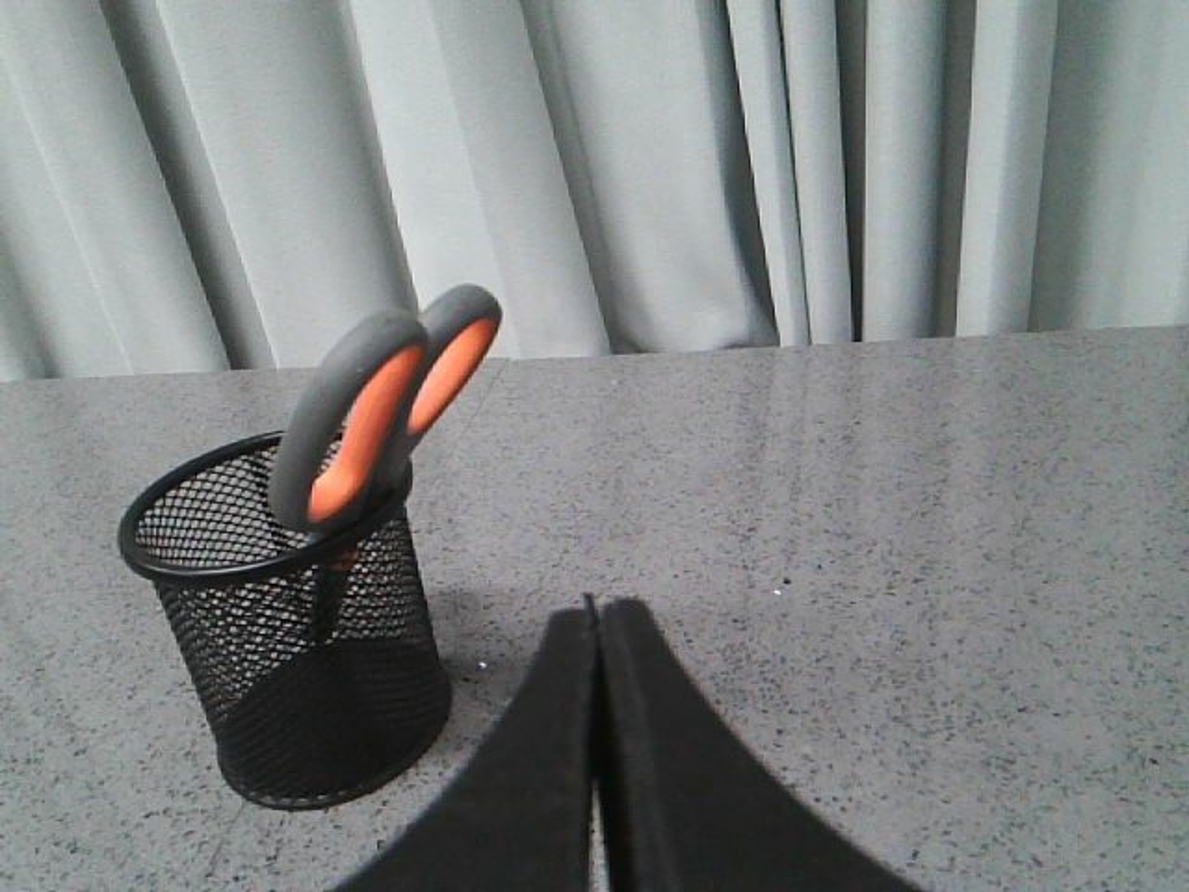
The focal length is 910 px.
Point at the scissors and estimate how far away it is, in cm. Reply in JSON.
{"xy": [402, 363], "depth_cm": 21.3}
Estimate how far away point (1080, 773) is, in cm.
27.3
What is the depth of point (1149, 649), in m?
0.316
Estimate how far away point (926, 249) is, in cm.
58.0
